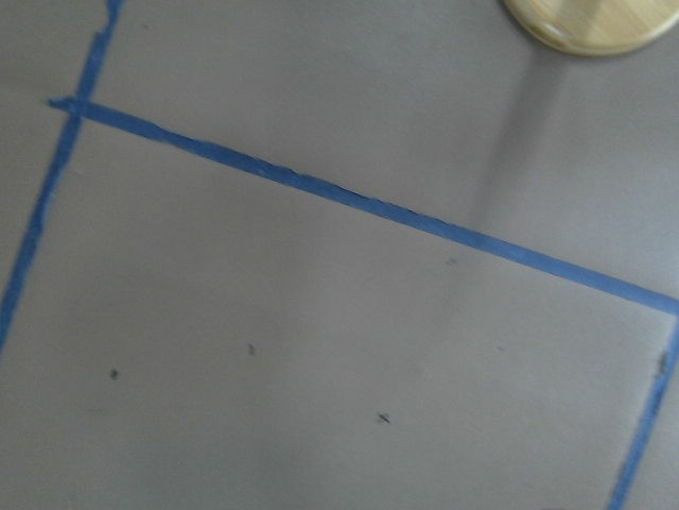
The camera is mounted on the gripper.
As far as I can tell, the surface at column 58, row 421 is 295 millimetres from the camera.
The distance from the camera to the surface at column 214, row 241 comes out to 297 millimetres.
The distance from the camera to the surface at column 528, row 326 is 316 millimetres.
